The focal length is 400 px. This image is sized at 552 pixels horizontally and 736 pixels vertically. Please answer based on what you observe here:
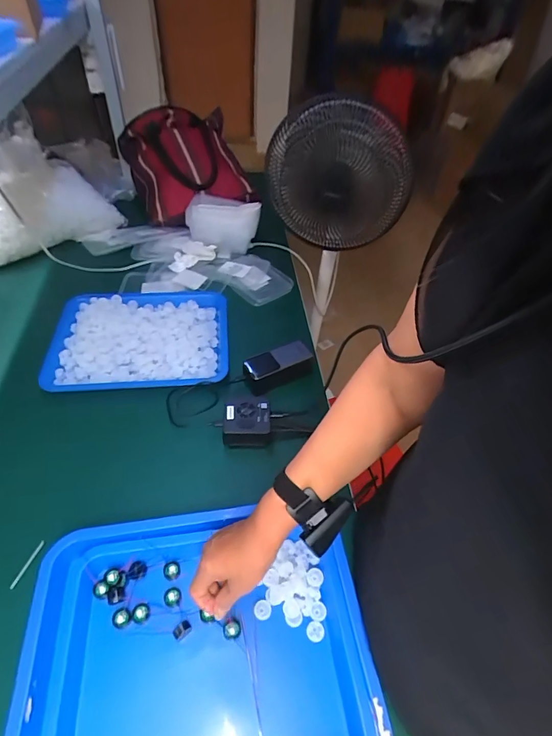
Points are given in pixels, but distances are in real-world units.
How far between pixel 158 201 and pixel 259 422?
0.651 metres

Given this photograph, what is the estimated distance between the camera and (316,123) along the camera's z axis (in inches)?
28.77

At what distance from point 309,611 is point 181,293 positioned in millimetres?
627

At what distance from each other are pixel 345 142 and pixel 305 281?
392 mm

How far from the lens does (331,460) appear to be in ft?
1.377

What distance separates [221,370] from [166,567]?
0.345m

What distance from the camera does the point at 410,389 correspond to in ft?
1.295

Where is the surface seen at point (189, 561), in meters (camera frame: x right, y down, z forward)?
(-0.115, 0.257, 0.527)

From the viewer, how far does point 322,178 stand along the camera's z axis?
0.800 meters

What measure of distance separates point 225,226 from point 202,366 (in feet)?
1.170

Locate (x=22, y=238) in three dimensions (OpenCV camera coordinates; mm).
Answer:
(-558, -285, 872)

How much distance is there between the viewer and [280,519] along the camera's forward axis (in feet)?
1.406

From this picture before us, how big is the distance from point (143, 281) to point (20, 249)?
0.898ft

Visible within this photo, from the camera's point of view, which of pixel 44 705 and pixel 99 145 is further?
pixel 99 145

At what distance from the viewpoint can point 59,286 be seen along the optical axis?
2.779ft

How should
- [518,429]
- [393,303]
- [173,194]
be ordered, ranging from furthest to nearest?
[393,303] → [173,194] → [518,429]

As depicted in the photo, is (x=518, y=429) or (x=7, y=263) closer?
(x=518, y=429)

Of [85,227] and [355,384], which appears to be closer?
[355,384]

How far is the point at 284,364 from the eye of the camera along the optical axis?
72.1 cm

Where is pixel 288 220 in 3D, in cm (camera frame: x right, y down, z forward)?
(2.6, -32.2, 86.7)

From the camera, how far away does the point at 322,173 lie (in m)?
0.794

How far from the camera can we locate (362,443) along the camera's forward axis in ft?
1.359

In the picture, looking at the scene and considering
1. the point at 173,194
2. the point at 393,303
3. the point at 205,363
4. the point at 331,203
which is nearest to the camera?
the point at 205,363
